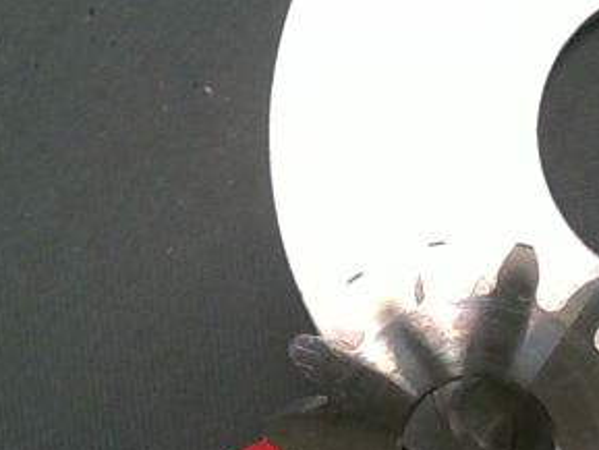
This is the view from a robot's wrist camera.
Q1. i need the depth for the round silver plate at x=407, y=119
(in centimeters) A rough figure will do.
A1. roughly 13 centimeters

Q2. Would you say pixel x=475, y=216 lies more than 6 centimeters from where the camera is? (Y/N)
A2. Y

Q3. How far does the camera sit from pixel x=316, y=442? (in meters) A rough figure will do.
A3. roughly 0.08 meters

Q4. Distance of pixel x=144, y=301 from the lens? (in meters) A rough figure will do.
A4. roughly 0.14 meters

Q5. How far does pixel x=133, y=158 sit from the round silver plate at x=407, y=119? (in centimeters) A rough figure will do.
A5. roughly 5 centimeters

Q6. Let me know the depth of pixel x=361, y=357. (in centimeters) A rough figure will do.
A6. roughly 8 centimeters

